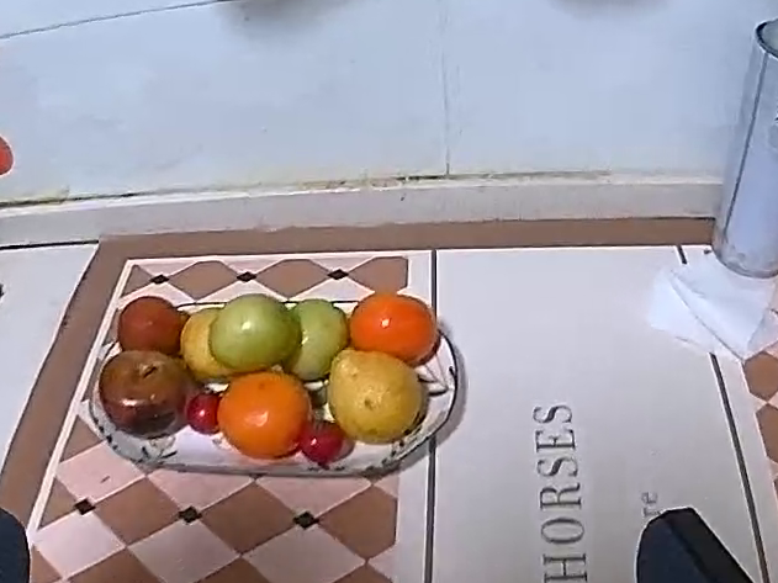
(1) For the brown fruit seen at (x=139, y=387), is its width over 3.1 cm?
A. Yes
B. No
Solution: A
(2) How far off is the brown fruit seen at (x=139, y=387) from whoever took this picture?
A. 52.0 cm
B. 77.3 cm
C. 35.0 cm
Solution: A
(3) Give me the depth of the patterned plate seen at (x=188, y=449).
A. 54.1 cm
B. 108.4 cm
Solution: A
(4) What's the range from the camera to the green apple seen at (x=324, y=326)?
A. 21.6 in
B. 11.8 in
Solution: A
